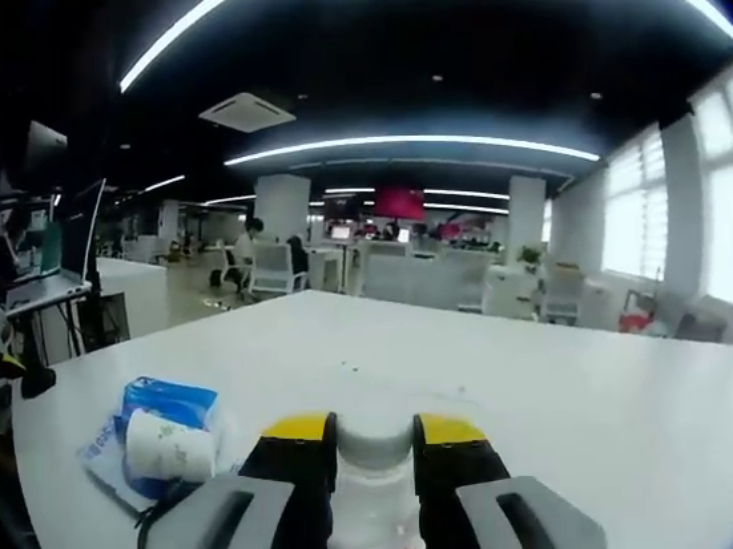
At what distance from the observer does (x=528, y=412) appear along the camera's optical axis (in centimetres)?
36.0

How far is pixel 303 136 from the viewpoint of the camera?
158.76 inches

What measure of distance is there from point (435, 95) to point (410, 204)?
1.387 m

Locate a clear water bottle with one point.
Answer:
[371, 503]

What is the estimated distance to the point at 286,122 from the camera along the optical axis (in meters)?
3.538

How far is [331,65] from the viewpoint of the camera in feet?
7.345

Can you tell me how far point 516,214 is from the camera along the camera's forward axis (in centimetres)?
499.6

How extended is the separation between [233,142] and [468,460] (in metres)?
5.135

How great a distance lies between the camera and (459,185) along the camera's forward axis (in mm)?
5167

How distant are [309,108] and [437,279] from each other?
303.0 centimetres

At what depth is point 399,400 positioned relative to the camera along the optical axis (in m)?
0.415

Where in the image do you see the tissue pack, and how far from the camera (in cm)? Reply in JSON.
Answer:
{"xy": [165, 402], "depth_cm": 25.1}

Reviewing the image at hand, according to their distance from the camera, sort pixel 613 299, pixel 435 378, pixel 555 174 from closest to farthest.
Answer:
pixel 435 378 < pixel 613 299 < pixel 555 174

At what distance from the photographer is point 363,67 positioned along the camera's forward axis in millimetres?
2250

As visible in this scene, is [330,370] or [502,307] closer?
[330,370]

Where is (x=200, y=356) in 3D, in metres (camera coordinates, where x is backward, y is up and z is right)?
(-0.489, -0.164, -0.342)

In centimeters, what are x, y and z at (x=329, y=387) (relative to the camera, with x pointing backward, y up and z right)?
(-44.3, -18.8, -6.3)

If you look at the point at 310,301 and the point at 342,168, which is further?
the point at 342,168

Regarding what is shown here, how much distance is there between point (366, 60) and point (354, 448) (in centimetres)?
294.3
